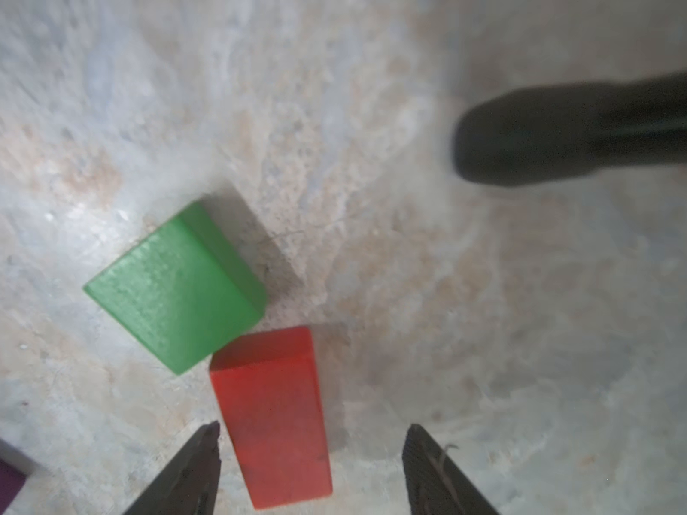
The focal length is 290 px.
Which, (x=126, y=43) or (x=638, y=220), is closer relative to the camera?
(x=126, y=43)

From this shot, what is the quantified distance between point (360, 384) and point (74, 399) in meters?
0.10

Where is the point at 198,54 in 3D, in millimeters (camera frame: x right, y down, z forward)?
(-34, -44, 65)

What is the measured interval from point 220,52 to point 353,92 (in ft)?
0.11

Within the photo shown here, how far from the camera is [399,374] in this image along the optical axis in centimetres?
11.0

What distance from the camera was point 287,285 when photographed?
3.47 inches

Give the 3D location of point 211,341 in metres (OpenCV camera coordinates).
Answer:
(-0.034, 0.020, 0.070)

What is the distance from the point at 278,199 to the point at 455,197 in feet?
0.17

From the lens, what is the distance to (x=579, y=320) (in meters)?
0.12

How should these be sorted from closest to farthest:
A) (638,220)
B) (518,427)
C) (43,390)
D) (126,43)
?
1. (126,43)
2. (43,390)
3. (638,220)
4. (518,427)

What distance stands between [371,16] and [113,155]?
68 millimetres

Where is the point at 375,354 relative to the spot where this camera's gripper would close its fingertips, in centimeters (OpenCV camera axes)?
(2.1, -2.2, 1.2)

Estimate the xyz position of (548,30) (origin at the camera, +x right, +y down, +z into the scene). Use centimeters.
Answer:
(5.0, -5.2, 8.1)

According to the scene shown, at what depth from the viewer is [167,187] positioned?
0.235ft

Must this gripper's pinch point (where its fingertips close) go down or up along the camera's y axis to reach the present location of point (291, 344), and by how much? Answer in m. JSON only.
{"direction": "up", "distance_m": 0.030}

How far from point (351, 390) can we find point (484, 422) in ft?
0.21

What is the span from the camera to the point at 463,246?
9.5 centimetres

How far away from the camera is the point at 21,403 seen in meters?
0.08

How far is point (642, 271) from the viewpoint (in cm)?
11.5

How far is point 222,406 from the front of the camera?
3.13 inches

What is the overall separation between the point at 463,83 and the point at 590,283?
0.266 ft

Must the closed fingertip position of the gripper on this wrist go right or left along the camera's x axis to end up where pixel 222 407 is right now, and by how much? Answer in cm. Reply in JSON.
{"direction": "left", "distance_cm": 2.5}

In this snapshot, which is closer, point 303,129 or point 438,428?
point 303,129

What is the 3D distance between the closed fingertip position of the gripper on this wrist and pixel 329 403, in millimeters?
16

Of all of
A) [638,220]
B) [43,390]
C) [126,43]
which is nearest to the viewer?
[126,43]

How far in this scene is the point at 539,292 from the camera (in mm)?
107

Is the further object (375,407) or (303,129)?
(375,407)
